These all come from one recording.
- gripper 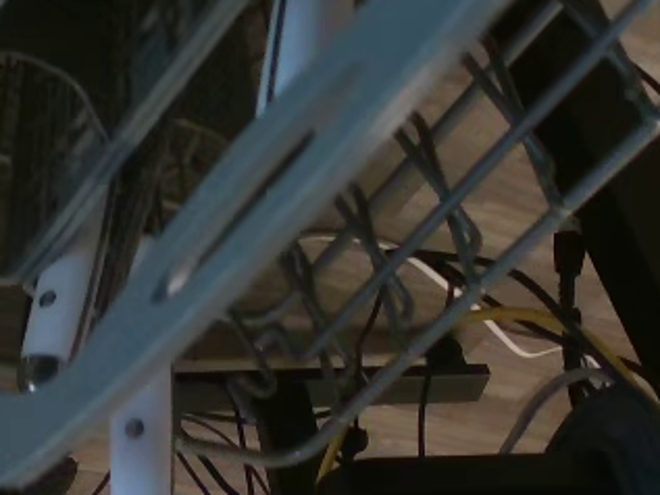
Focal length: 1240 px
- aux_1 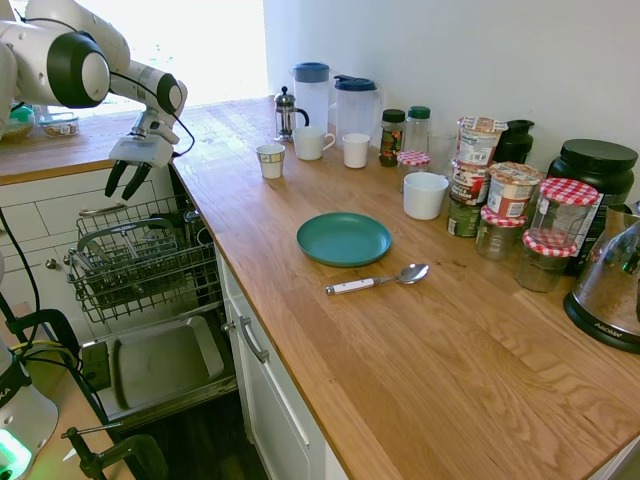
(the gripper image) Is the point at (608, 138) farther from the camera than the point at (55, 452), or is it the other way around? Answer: The point at (608, 138).
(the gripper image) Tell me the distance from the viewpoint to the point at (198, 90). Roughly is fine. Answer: ~0.31 metres.
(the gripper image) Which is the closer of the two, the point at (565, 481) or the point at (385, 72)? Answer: The point at (385, 72).
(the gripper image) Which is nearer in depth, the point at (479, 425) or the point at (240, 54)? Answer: The point at (240, 54).
